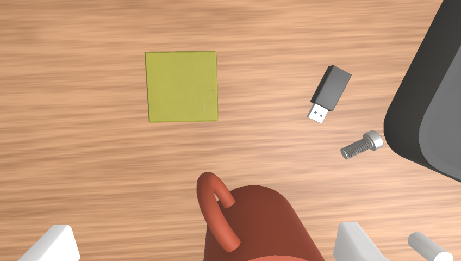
<question>How far is it, along the gripper's heading, from the fingertips to the block in inches? Format: JSON</question>
<answer>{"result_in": 3.1}</answer>
<question>The cap closer than 4 in to the fingertips? Format: JSON</question>
<answer>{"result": false}</answer>
<question>Can you tell me the distance from the gripper's fingers to the plug in inches? Format: JSON</question>
<answer>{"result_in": 5.8}</answer>
<question>How far is the fingertip position from the mug in inches? Format: JSON</question>
<answer>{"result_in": 2.2}</answer>
<question>In the wrist-mounted camera's picture, how far above or below the tool's aim does the spot at 71,79 appear in inches? Format: JSON Use signs: + is down.</question>
<answer>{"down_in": -1.7}</answer>
<question>How deep is the bolt relative to the fingertips, in the gripper's pointing direction in inches? Format: JSON</question>
<answer>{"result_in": 4.1}</answer>
<question>Compute the distance along the gripper's forward axis from the finger tips to the spot at 41,123. (in inches) Format: JSON</question>
<answer>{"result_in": 4.4}</answer>
<question>how far forward must the claw go to be level with the spot at 71,79
(in inches) Format: JSON</question>
<answer>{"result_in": 4.8}</answer>
